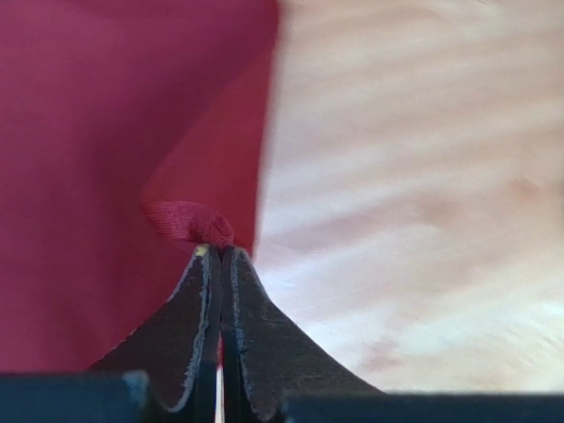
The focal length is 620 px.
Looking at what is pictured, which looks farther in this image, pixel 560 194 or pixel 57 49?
pixel 560 194

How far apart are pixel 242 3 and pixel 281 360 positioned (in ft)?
0.67

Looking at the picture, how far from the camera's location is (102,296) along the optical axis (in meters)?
0.25

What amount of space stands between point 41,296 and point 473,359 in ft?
0.68

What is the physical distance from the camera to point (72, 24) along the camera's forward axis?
0.24 metres

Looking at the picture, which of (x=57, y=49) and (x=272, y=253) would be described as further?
(x=272, y=253)

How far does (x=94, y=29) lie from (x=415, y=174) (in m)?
0.16

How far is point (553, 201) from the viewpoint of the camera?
32.0cm

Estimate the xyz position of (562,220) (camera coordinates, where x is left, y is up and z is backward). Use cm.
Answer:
(-14.0, -0.4, -32.2)

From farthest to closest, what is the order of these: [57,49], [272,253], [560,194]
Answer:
[560,194] > [272,253] > [57,49]

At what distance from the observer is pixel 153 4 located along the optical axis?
0.24 m

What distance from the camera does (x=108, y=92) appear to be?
243 mm

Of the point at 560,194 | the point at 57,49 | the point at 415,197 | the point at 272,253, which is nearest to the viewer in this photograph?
the point at 57,49

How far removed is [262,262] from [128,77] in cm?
9.7

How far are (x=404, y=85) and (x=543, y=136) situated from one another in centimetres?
8.1

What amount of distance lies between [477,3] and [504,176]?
0.275 ft

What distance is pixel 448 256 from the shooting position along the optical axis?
0.991ft

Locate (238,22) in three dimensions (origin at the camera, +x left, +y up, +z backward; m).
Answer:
(0.019, 0.080, -0.257)

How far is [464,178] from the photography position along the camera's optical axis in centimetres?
30.1

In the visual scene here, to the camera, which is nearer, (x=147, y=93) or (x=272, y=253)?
(x=147, y=93)

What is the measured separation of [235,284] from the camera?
115mm

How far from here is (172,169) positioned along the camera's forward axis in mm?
252

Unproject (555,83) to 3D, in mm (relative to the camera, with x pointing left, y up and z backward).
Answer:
(-134, 64, -314)
